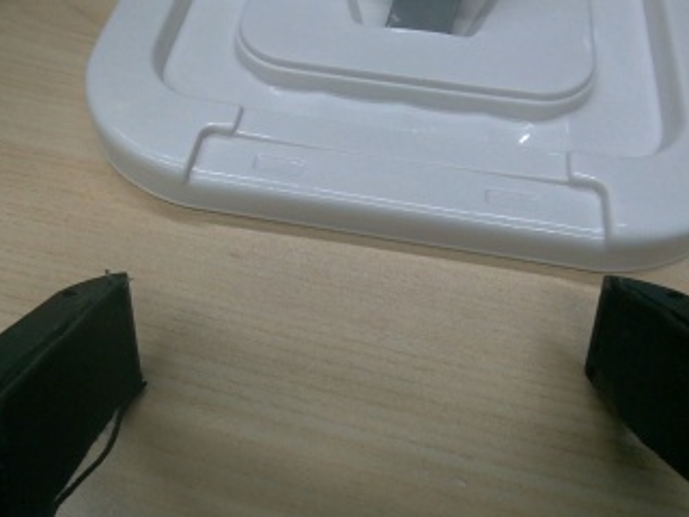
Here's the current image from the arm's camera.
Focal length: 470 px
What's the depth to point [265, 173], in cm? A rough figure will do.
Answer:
11
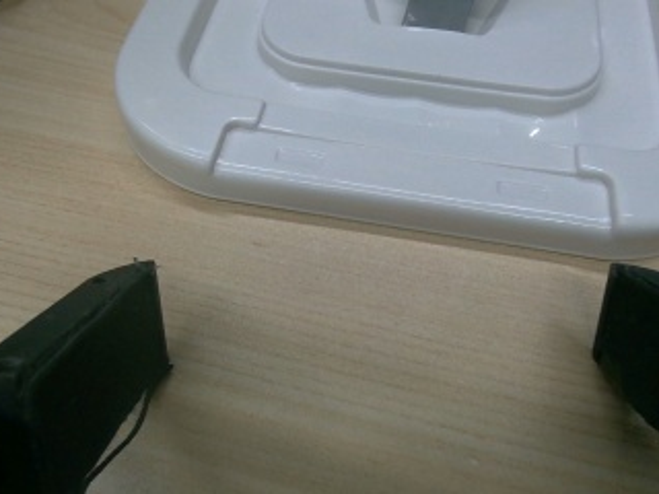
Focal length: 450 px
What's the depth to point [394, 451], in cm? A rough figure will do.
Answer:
9
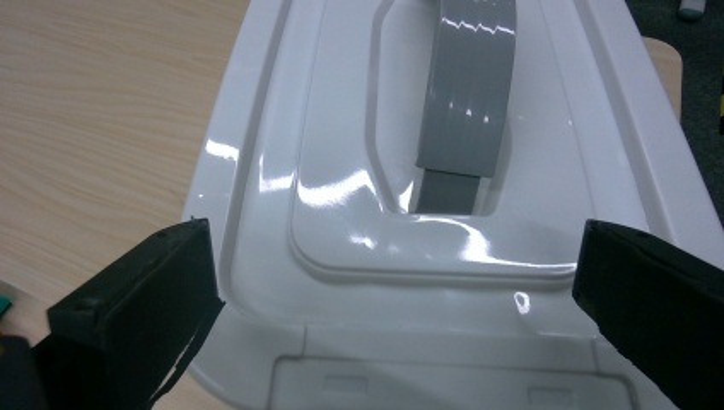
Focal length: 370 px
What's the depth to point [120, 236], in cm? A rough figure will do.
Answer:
27
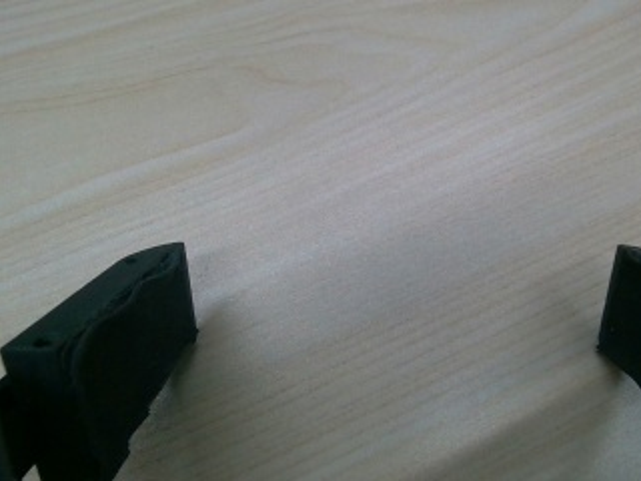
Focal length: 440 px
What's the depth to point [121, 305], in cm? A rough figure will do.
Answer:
7
